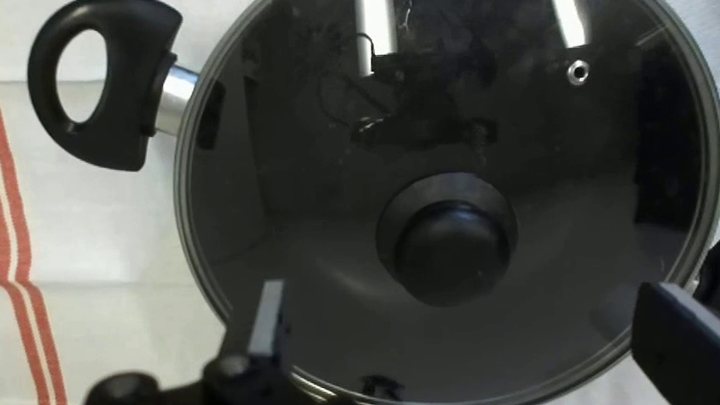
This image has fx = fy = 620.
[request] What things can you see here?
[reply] A pot with a glass lid, a striped cloth, and gripper fingers.
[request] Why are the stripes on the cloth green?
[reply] The stripes on the cloth are actually red, not green.
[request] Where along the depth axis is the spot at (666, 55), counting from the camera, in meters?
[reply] 0.258m.
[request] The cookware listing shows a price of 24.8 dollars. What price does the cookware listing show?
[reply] The listing shows a price of 24.8 dollars.
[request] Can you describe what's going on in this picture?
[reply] A robot's wrist camera or hand-held gripper looks down at a covered pot resting on a pale striped cloth. The dark glass cover reflects bright lights and equipment overhead, and parts of the gripper show along the bottom and right edges.
